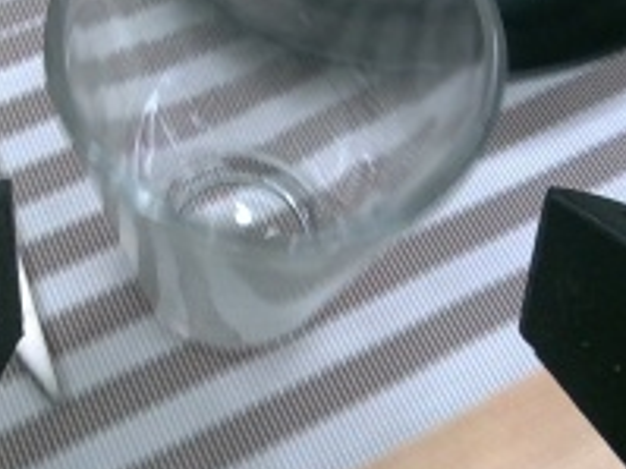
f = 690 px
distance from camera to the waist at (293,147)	not in view
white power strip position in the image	not in this picture
sensor-to-spot at (542,61) distance	198 mm
the striped placemat at (492,206) camera range	211 mm
